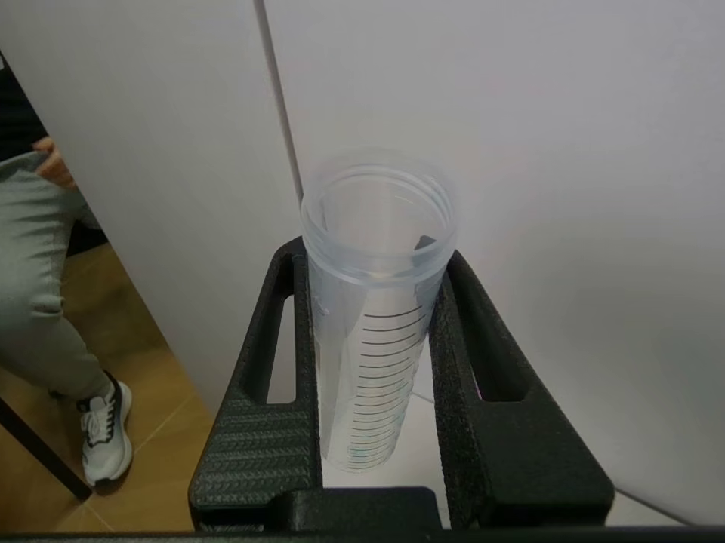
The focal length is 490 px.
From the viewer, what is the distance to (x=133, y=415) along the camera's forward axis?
1322 mm

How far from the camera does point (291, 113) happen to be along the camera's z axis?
31.5 cm

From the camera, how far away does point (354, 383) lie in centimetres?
12.9

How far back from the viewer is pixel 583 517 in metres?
0.067

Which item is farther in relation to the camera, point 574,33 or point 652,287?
point 652,287

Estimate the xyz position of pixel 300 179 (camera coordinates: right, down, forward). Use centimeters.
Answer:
(-4.6, -6.8, 35.5)

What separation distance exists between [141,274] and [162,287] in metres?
0.042

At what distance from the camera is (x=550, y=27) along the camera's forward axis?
0.668ft

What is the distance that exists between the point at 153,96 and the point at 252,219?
5.18 inches

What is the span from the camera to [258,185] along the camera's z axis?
38.7cm

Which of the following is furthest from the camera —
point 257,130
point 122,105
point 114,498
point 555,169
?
point 114,498

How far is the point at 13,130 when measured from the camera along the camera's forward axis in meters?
1.025

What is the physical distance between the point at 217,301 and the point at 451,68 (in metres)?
0.439

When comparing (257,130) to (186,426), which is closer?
(257,130)

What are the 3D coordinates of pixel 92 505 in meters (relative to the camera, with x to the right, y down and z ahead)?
(-0.660, 0.574, 1.143)

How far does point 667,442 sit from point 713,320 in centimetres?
10.1

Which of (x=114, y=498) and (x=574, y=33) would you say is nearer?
(x=574, y=33)

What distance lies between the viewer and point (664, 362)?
0.889 ft

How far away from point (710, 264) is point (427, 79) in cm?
15.6

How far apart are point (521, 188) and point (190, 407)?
1.269m

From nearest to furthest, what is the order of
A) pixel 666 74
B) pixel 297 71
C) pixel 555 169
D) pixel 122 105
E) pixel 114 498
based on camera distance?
pixel 666 74 < pixel 555 169 < pixel 297 71 < pixel 122 105 < pixel 114 498

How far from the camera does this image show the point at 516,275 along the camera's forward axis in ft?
0.957

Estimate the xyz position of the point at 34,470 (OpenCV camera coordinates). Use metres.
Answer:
(-0.875, 0.531, 1.235)
